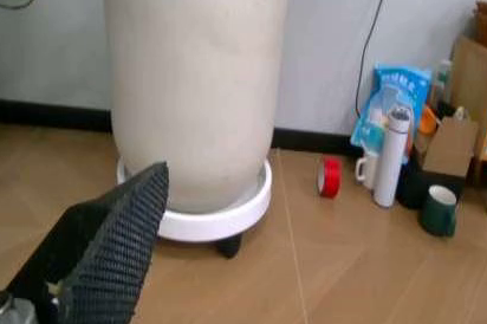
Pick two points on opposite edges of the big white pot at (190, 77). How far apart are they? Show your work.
Real size ~ 34.7 cm
Edges: (113, 68), (277, 87)
Size in pixels = sqrt((277 - 113)**2 + (87 - 68)**2) = 165 px
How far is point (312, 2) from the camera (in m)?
1.248
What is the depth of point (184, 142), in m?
0.771
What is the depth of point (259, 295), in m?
0.864
